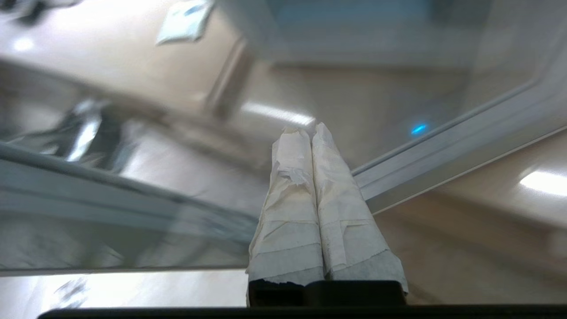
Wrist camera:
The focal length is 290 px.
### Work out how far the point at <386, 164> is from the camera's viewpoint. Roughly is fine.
Estimated at 32 centimeters.

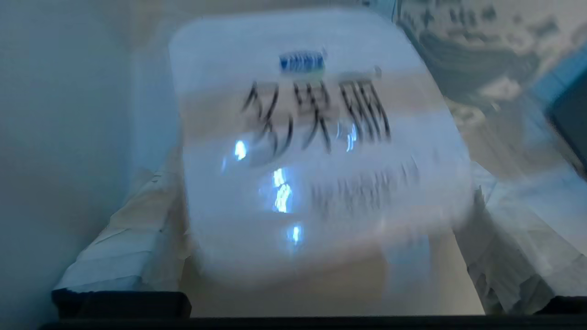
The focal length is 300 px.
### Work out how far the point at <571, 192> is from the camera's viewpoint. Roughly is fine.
Estimated at 13 centimeters.

